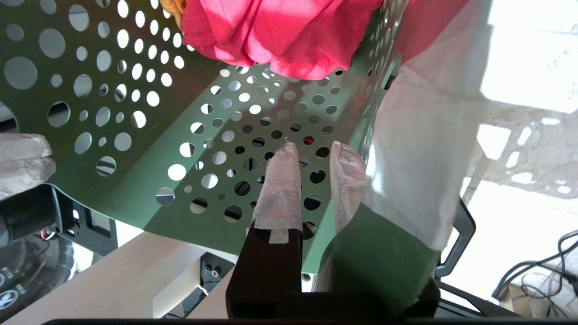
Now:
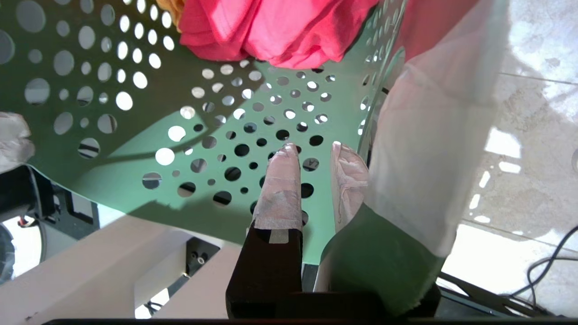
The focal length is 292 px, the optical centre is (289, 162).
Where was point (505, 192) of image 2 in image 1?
[538, 164]
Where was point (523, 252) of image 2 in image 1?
[554, 223]
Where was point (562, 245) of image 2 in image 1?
out of view
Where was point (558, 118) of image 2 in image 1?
out of view
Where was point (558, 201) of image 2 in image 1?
out of view
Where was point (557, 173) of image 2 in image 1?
out of view
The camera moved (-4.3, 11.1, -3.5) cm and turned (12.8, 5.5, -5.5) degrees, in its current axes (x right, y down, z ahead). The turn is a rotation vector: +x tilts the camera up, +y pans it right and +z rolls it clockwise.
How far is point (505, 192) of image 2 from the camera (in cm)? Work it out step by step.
Match in image 1: (538, 164)
Lens distortion: small
Corrected for the turn = (538, 164) rotated by (-12.8, -5.5, 5.5) degrees = (496, 250)
Disparity in y = 250 - 192 = 58 px
Pixels from centre = 250 - 162 = 88 px
Depth = (focal length * move down - pixels from centre * move ahead) / disparity = (292 * 11.1 - 88 * (-3.5)) / 58 = (3241.2 - (-308)) / 58 = 3549.2 / 58 = 61.2 cm
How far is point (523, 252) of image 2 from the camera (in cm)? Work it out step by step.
Match in image 1: (554, 223)
Lens distortion: small
Corrected for the turn = (554, 223) rotated by (-12.8, -5.5, 5.5) degrees = (516, 312)
Disparity in y = 312 - 252 = 60 px
Pixels from centre = 312 - 162 = 150 px
Depth = (focal length * move down - pixels from centre * move ahead) / disparity = (292 * 11.1 - 150 * (-3.5)) / 60 = (3241.2 - (-525)) / 60 = 3766.2 / 60 = 62.8 cm
